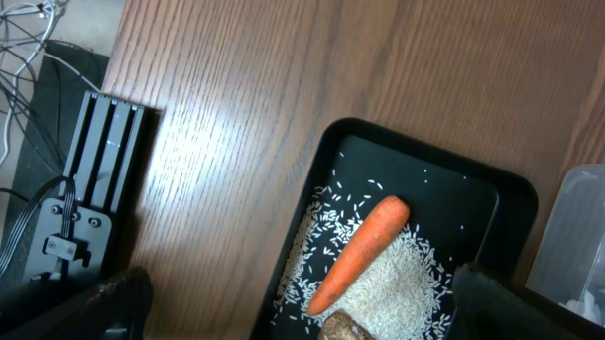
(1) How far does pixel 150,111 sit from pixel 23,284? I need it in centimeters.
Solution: ~18.4 centimeters.
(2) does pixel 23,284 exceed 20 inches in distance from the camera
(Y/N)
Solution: N.
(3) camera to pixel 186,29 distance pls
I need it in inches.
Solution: ~12.1 inches.
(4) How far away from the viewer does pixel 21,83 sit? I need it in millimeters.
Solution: ~1124 millimeters.
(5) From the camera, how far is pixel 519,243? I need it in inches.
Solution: ~10.4 inches.
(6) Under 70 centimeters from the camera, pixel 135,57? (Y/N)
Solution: Y.
